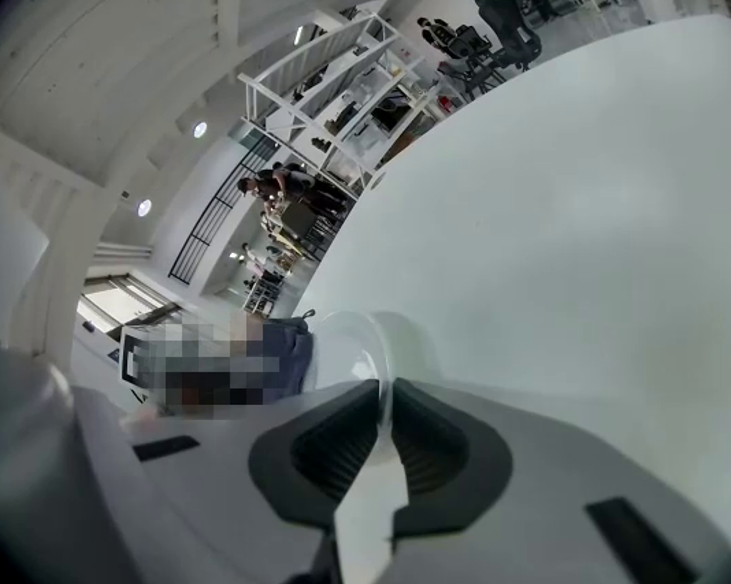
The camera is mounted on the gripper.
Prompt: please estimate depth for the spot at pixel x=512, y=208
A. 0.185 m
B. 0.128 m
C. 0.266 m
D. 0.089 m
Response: B

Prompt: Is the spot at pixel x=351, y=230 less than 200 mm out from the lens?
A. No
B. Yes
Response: A

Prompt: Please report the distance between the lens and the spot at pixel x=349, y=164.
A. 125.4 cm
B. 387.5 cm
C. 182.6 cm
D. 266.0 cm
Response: C

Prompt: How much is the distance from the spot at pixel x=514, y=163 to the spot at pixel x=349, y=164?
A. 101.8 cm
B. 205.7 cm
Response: B

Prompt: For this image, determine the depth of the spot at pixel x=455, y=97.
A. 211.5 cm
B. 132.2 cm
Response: A

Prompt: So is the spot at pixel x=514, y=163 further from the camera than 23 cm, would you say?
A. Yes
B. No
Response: B

